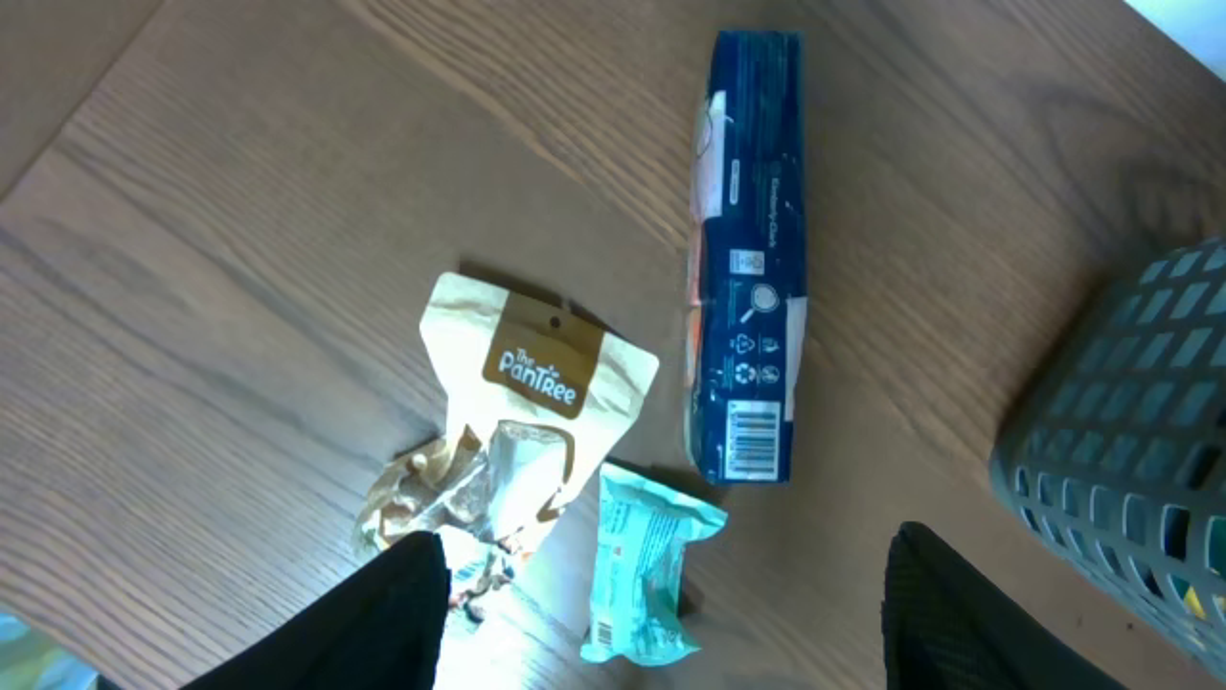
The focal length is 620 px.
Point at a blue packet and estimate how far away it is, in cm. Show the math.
Position in the image: (748, 192)
Endpoints: (689, 255), (802, 258)
Size in the image = √((802 − 689)² + (258 − 255)²) = 113 px
Physical size ≈ 6.8 cm
Depth = focal length × physical size ÷ size in the image = 620 × 6.8 ÷ 113 = 37.3 cm
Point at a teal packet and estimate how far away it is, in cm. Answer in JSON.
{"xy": [654, 518], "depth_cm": 39.3}
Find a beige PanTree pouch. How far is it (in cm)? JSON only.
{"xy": [543, 376], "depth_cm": 38.6}
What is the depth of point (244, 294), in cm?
41.4
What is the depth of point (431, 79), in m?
0.42
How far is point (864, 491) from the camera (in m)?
0.44
